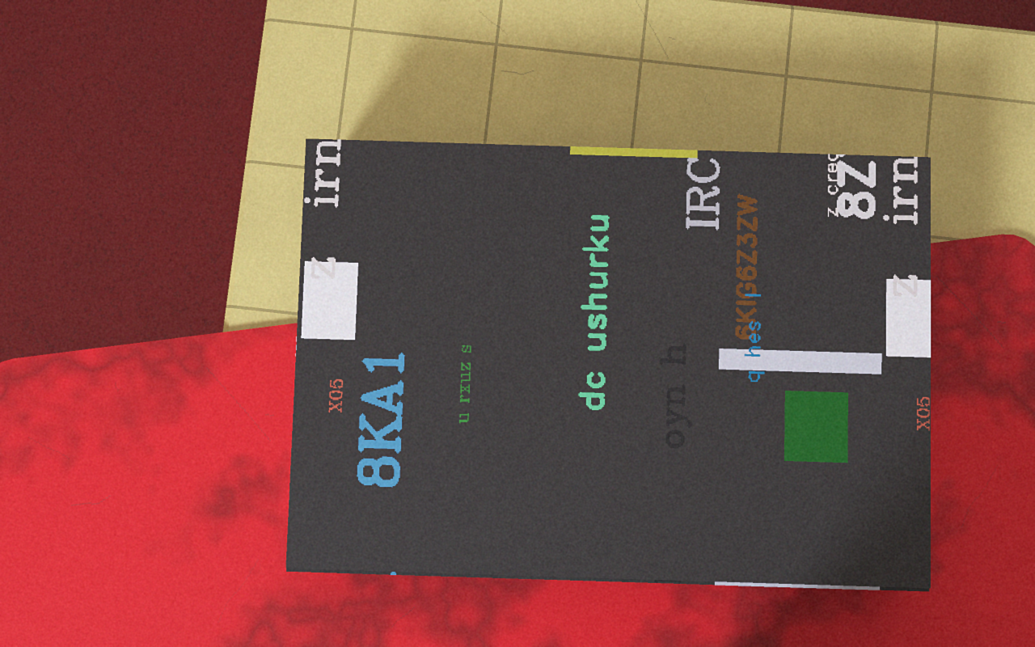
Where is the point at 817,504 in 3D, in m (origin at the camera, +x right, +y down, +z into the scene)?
(0.086, 0.052, 0.402)

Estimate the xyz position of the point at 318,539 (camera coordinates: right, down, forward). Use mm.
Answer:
(-57, 62, 402)

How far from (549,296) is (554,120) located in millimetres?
70

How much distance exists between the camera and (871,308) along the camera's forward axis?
0.408 m

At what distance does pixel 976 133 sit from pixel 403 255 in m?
0.188

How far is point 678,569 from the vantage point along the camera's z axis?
1.314 feet

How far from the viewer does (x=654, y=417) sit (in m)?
0.405

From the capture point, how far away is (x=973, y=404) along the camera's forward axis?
17.24 inches

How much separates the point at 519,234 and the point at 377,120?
0.234 ft

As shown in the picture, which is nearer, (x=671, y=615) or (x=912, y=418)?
(x=912, y=418)

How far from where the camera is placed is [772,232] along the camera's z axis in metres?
0.410

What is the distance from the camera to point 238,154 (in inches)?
45.63

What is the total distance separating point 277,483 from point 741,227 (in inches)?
6.36

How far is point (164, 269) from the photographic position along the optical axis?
3.771ft

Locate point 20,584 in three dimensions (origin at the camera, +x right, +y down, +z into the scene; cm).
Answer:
(-15.3, 8.0, 43.3)

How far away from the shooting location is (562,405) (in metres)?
0.405

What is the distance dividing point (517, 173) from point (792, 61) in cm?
10.4

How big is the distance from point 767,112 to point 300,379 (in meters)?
0.171

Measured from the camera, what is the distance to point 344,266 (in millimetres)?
410
